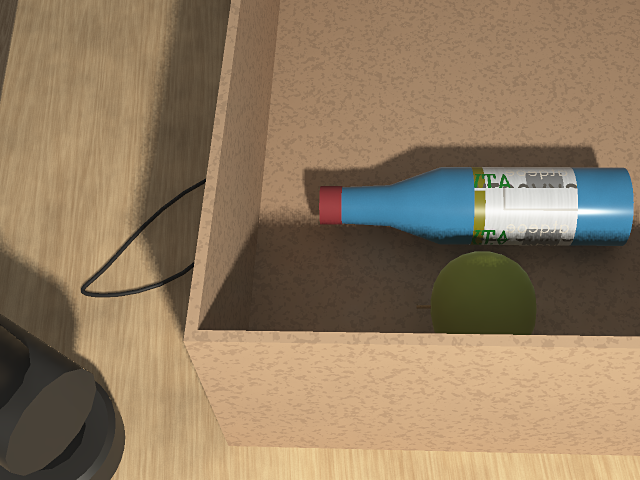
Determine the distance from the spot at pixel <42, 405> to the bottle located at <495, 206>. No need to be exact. 34 centimetres
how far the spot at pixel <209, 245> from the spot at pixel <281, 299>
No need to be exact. 17 centimetres
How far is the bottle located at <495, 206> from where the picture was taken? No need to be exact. 63 centimetres
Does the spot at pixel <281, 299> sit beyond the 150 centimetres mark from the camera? no
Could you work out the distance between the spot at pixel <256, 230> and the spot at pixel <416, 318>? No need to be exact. 15 centimetres
